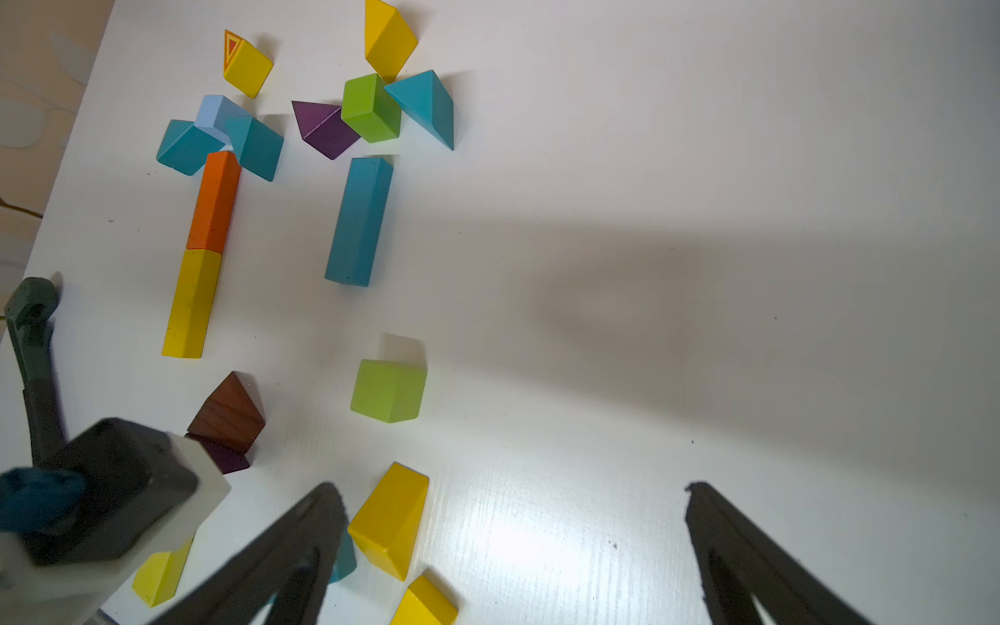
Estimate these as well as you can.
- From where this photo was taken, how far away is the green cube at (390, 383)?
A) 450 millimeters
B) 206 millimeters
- B) 206 millimeters
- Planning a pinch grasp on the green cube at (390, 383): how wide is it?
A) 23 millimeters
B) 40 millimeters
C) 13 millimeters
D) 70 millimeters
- B) 40 millimeters
